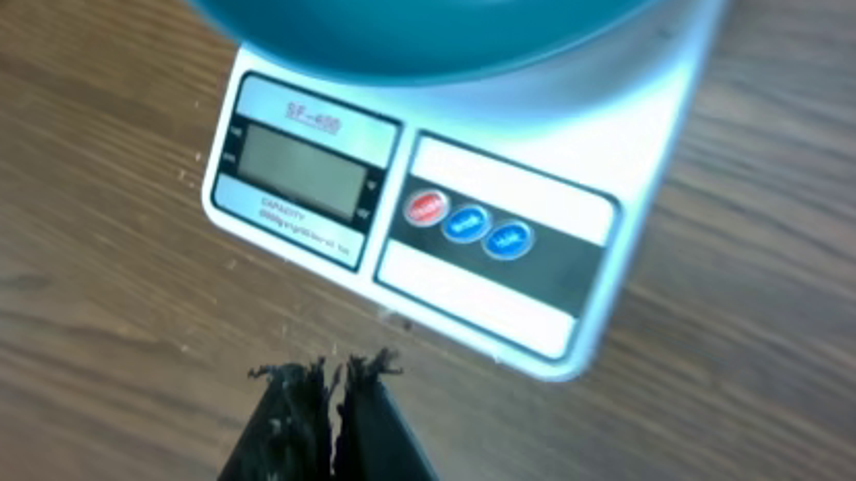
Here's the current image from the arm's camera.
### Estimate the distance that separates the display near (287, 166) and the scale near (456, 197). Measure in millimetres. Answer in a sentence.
As the crow flies, the display near (287, 166) to the scale near (456, 197) is 64mm.

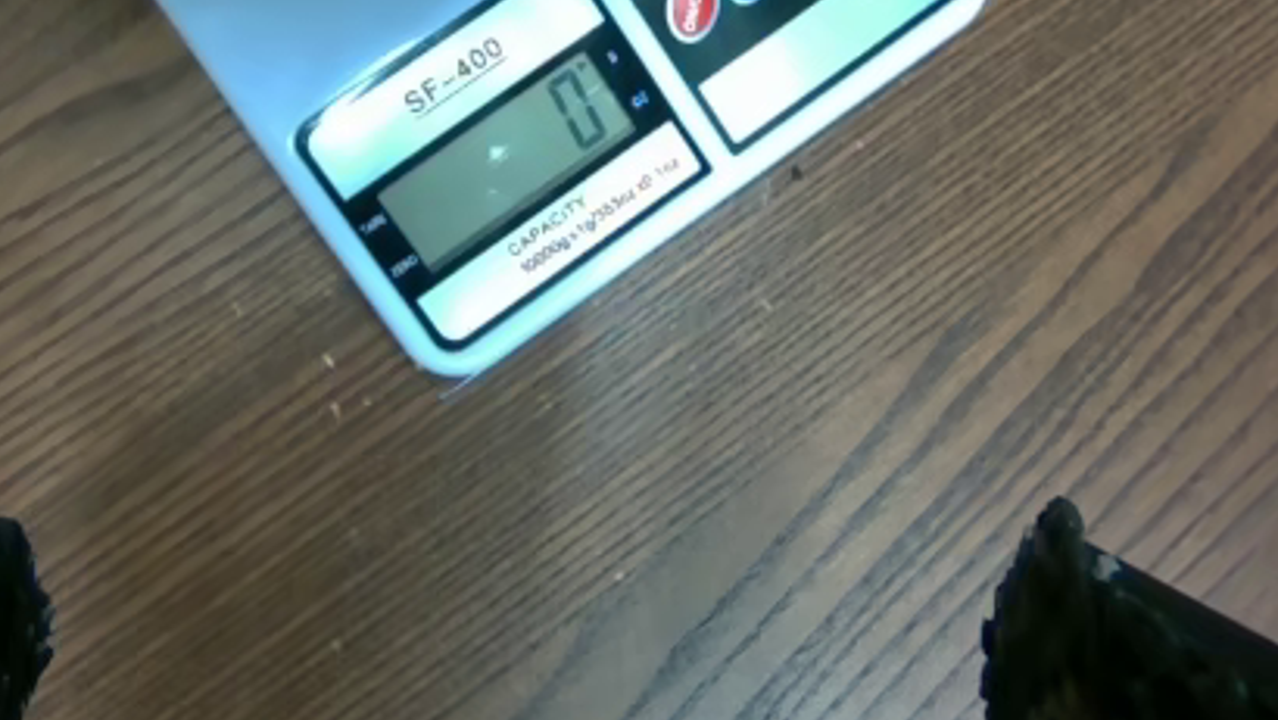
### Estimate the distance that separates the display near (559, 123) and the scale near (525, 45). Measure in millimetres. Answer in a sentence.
As the crow flies, the display near (559, 123) to the scale near (525, 45) is 17mm.

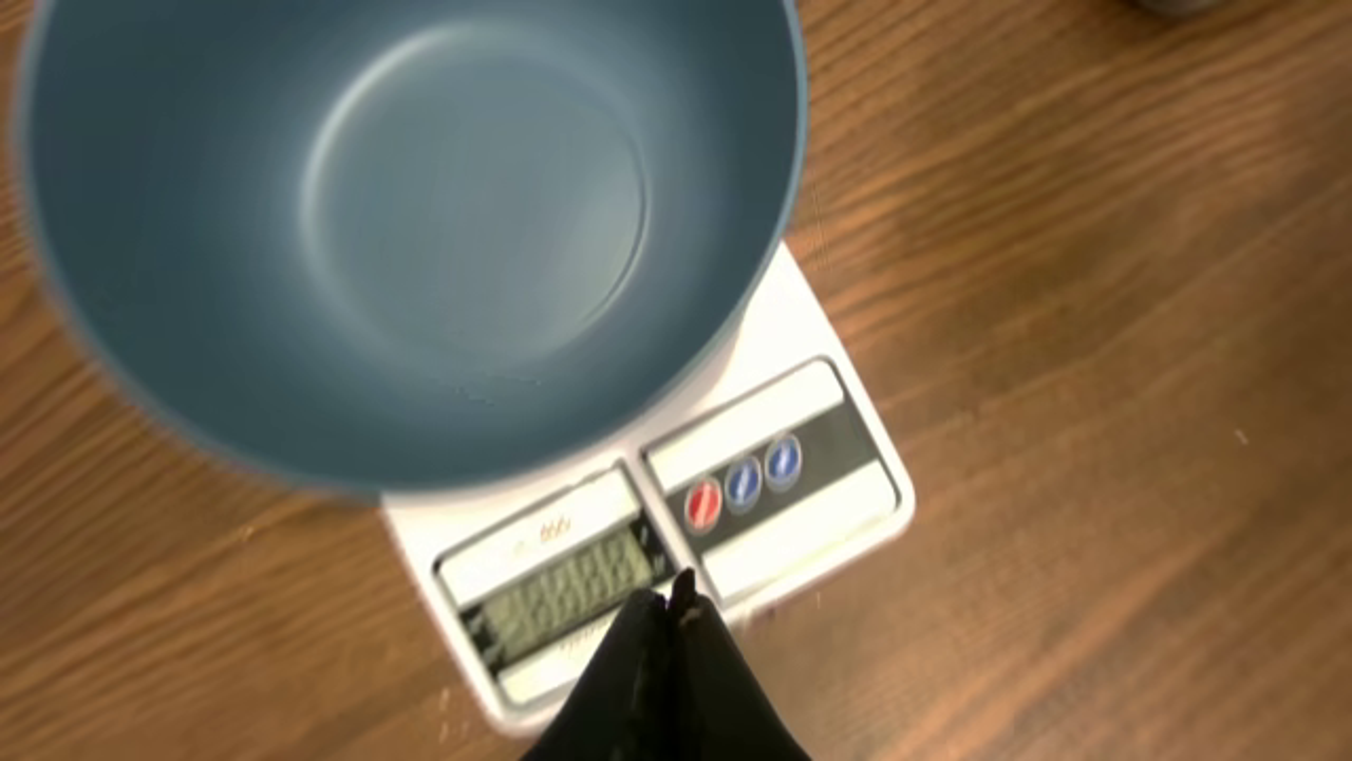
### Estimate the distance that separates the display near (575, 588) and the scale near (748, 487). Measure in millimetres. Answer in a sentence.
As the crow flies, the display near (575, 588) to the scale near (748, 487) is 62mm.

